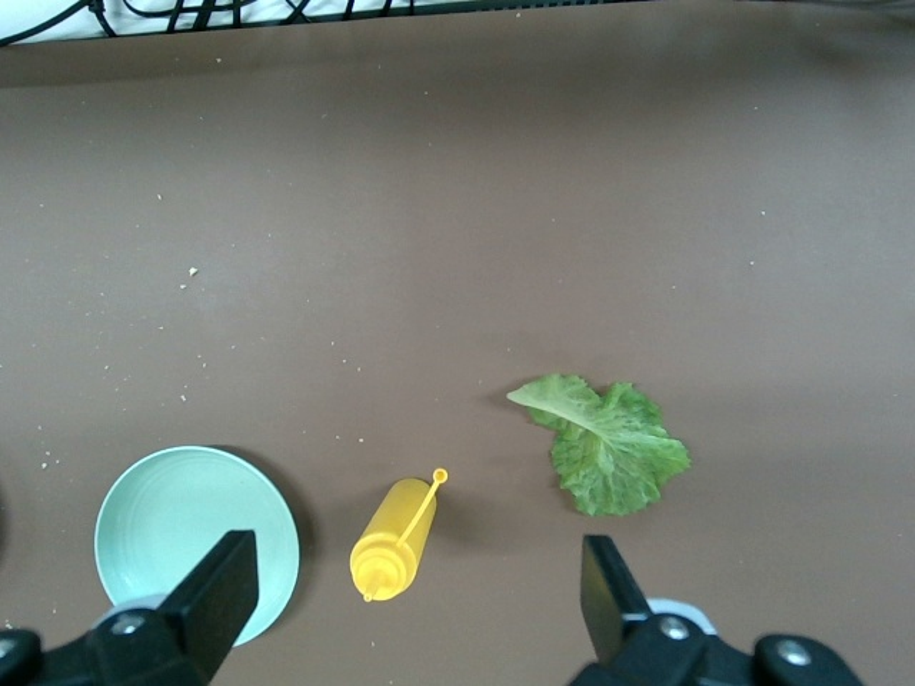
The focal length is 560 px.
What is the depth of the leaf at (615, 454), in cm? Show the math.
Physical size ≈ 13.8 cm
Endpoints: (569, 376), (646, 505)
Size in the image = sqrt((646 - 569)^2 + (505 - 376)^2) = 150 px
Depth = focal length * physical size / size in the image = 560 * 13.8 / 150 = 51.5 cm
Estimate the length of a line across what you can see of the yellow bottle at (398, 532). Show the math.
Physical size ≈ 4.4 cm
Endpoints: (369, 523), (424, 541)
Size in the image = sqrt((424 - 369)^2 + (541 - 523)^2) = 58 px
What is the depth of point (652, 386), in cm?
50.8
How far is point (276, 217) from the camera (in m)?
0.520
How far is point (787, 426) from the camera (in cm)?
50.3
